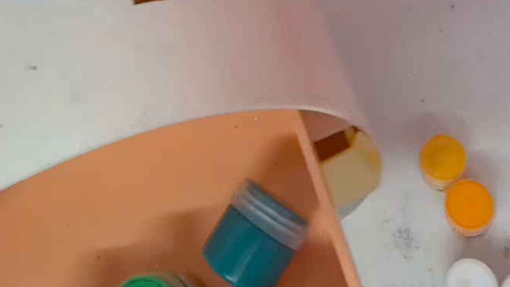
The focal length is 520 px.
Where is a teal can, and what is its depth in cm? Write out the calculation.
Pixel: (259, 235)
Endpoints: (220, 218), (289, 262)
Span in pixels = √((289 - 220)² + (262 - 218)²) = 82 px
Real span ≈ 3.6 cm
Distance = focal length × real span / span in pixels = 520 × 3.6 / 82 = 22.8 cm
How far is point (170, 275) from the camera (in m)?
0.219
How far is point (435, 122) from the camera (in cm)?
41.1
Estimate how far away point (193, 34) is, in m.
0.216
